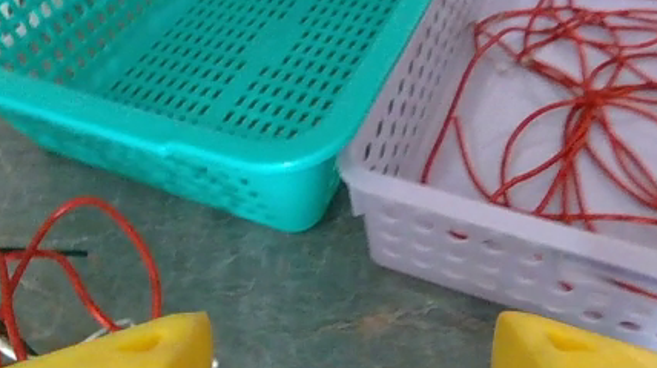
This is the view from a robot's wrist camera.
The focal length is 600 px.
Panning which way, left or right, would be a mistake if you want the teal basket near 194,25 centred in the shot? right
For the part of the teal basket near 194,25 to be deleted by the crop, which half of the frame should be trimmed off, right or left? left
